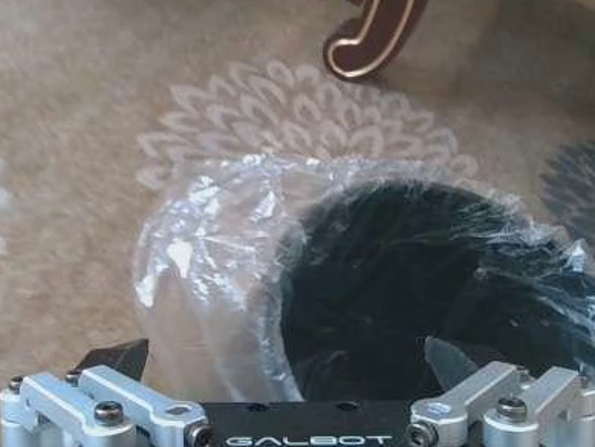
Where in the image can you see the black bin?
[439,311]

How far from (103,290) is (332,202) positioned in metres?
0.310

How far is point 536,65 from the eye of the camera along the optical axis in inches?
41.75

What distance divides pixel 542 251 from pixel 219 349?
8.50 inches

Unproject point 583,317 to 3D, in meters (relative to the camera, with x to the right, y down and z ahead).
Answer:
(0.163, 0.054, 0.356)

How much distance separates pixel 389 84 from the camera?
35.03 inches

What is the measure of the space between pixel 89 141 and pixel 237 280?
450mm

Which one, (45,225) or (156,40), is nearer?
(45,225)

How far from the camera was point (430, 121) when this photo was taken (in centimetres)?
86.4

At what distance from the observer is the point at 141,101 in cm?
71.4

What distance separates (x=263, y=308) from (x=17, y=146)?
1.538 ft

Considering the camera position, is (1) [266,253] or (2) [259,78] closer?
(1) [266,253]

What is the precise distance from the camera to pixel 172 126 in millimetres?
705

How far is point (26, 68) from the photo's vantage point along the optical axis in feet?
2.258

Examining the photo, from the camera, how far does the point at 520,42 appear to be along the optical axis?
1.097 metres

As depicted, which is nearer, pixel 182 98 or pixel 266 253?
pixel 266 253

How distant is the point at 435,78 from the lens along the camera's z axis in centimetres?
93.8

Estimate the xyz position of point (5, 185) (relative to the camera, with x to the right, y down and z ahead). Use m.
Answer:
(-0.291, -0.037, 0.582)
